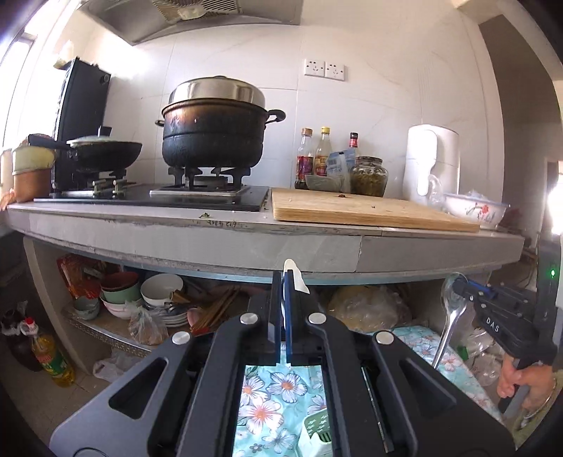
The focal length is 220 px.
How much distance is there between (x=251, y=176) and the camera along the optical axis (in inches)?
32.78

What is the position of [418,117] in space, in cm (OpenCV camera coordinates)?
(63.8, -50.1, 77.9)

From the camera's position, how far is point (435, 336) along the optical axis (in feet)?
1.302

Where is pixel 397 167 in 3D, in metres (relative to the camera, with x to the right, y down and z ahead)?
(0.505, -0.249, 0.833)

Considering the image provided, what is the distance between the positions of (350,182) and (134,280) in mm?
793

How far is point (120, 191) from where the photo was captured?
0.388 m

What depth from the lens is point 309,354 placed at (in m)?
0.066

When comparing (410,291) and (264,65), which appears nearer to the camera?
(410,291)

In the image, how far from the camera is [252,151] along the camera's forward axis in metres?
0.501

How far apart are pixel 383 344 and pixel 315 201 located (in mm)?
327

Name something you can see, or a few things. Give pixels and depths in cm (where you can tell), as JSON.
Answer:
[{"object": "jar", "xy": [369, 176], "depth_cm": 61.5}, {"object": "floral cloth", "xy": [274, 394], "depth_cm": 27.8}, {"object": "metal spoon", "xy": [452, 316]}, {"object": "wooden board", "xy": [369, 211], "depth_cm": 33.0}, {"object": "wok", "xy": [106, 151], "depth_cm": 45.2}, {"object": "black pot", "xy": [211, 130], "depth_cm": 41.2}]

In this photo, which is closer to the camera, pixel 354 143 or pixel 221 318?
pixel 221 318

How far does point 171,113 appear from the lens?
1.336 ft

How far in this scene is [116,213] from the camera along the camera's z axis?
0.277 m

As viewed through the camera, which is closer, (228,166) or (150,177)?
(228,166)

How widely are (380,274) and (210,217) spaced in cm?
27.0

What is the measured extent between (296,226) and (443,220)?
0.911 ft

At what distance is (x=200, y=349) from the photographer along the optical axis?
6.5cm
